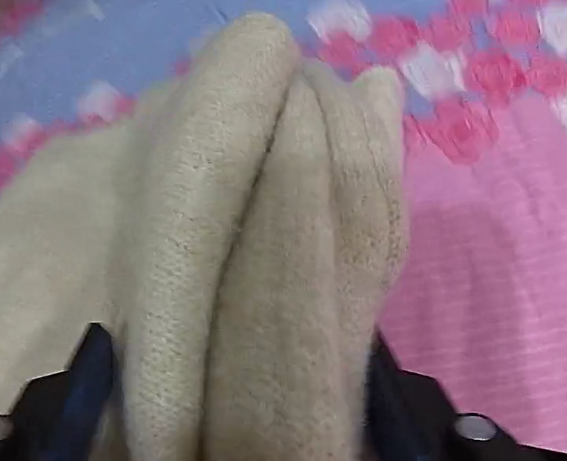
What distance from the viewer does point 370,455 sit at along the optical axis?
0.098 meters

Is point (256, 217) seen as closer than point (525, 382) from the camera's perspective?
Yes

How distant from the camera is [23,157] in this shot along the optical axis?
0.350 metres

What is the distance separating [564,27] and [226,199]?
246 millimetres

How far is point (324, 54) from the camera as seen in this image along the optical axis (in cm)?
28.6

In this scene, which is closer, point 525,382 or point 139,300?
point 139,300

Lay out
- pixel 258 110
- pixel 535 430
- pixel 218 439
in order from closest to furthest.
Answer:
pixel 218 439, pixel 258 110, pixel 535 430

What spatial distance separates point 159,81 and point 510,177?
0.237 m

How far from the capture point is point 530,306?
199 millimetres

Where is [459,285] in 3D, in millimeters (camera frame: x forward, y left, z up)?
(213, -81, -26)

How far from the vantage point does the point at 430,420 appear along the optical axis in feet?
0.279

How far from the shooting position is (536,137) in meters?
0.225

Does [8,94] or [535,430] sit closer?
[535,430]

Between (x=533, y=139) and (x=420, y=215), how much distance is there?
0.240 ft

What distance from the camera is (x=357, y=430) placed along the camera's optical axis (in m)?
0.100

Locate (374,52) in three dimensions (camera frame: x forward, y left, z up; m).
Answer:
(0.275, -0.056, 0.104)

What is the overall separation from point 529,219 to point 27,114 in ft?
1.251

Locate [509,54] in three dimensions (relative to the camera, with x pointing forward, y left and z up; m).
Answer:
(0.245, -0.131, 0.097)

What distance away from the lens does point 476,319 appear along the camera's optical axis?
0.673ft

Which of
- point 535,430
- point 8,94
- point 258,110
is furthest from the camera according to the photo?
point 8,94

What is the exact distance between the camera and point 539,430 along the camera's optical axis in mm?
177

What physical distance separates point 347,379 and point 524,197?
161 millimetres
